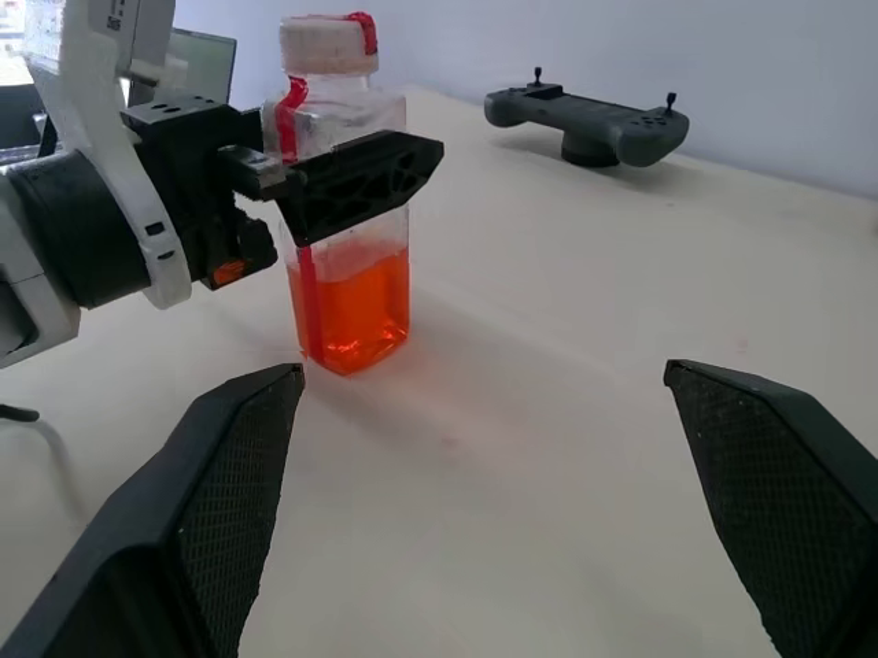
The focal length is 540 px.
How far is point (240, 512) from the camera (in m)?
0.071
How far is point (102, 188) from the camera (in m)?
0.171
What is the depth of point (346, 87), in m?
0.223
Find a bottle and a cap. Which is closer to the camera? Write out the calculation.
Bottle: at (349, 277), depth ~ 26.3 cm
Cap: at (318, 44), depth ~ 21.0 cm
Comparison: 21.0 < 26.3
Closer to the camera: cap
